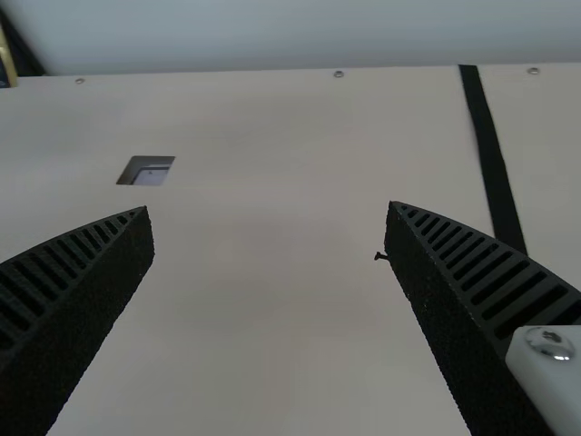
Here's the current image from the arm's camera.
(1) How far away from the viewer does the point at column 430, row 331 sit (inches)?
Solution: 3.6 in
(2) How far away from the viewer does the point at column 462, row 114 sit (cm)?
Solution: 43.6 cm
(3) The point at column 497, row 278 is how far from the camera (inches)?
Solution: 3.1 in
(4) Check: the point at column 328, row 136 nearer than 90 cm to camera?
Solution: yes
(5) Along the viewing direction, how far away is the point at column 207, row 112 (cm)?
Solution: 50.5 cm
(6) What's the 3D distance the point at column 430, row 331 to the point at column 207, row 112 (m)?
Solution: 0.476 m
